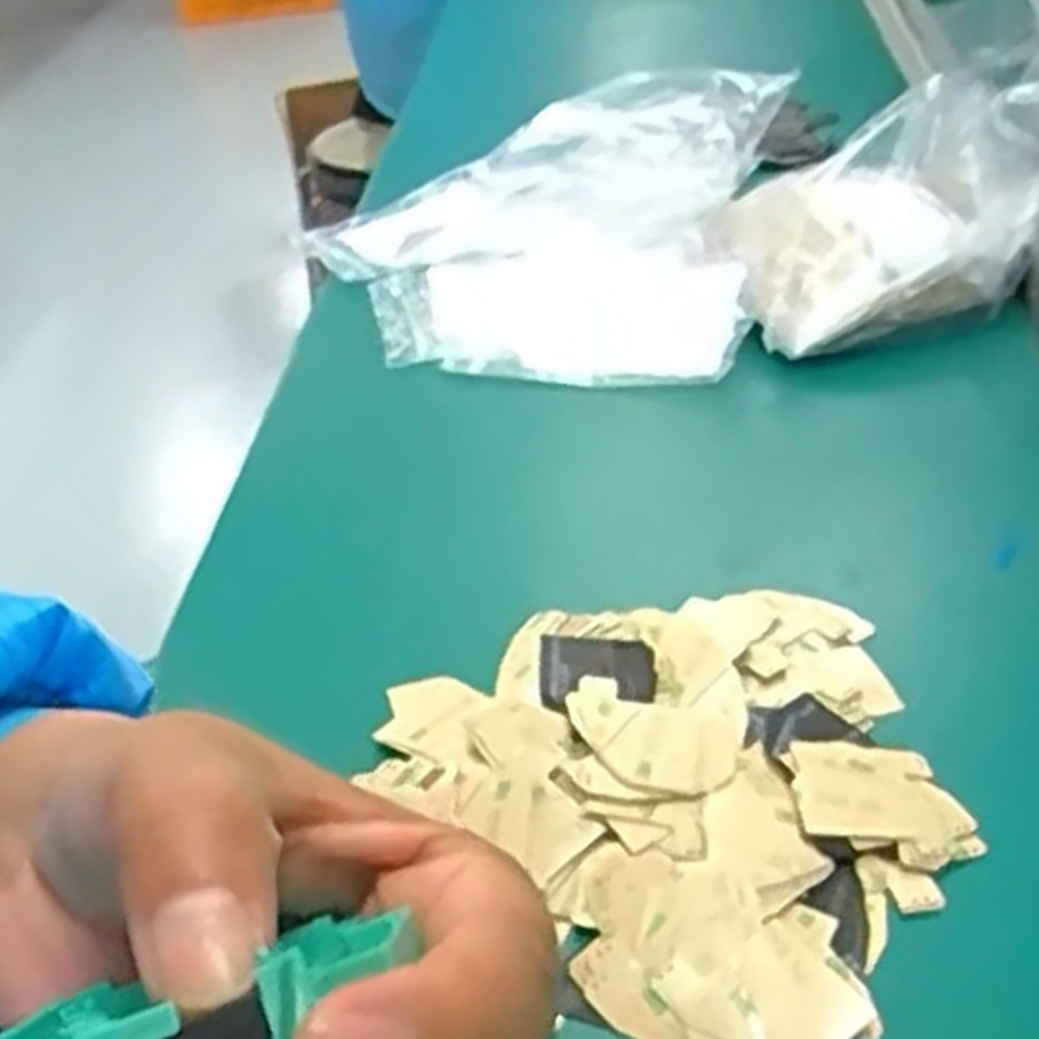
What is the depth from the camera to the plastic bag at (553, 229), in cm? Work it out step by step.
Edges: (308, 253), (730, 253)
True size across the view ≈ 19.6 cm
Size in the image = 730 - 308 = 422 px
Focal length ≈ 1380 px
Distance = focal length * true size / size in the image = 1380 * 19.6 / 422 = 64.1 cm
